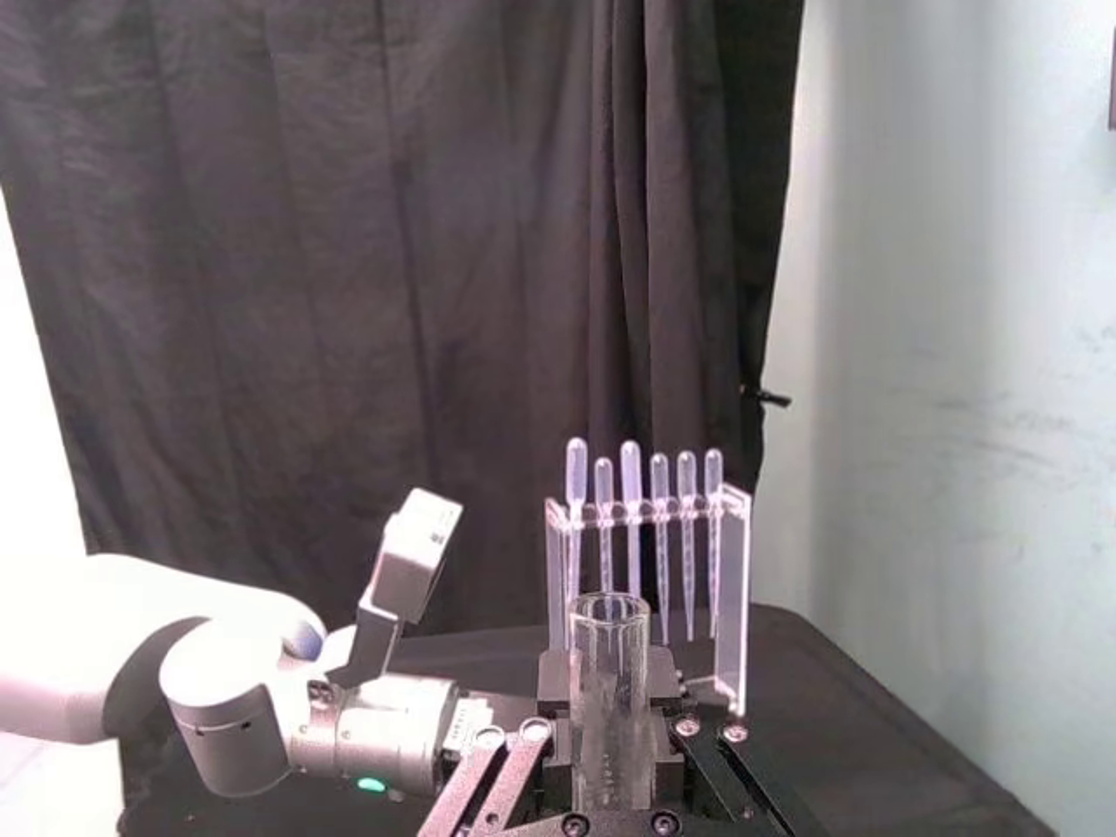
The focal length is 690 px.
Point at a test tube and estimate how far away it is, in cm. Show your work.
Location: (611, 623)
Opposite edges: (571, 703), (648, 701)
Size in the image = √((648 − 571)² + (703 − 701)²) = 77 px
Actual size ≈ 1.6 cm
Depth = focal length × actual size ÷ size in the image = 690 × 1.6 ÷ 77 = 14.3 cm
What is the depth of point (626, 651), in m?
0.15
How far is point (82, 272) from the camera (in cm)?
117.5
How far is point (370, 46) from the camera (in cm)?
109.9
